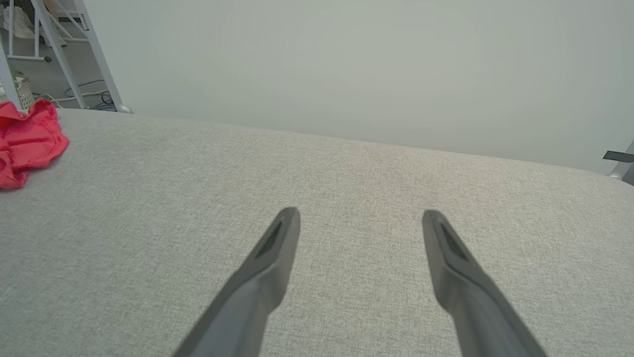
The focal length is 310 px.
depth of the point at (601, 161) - 58.6 cm.
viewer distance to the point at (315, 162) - 39.7 cm.
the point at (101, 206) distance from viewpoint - 32.6 cm.
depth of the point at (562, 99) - 54.0 cm.
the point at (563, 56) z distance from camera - 49.9 cm.
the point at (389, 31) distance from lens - 55.9 cm.
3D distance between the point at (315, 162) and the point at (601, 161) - 63.6 cm.
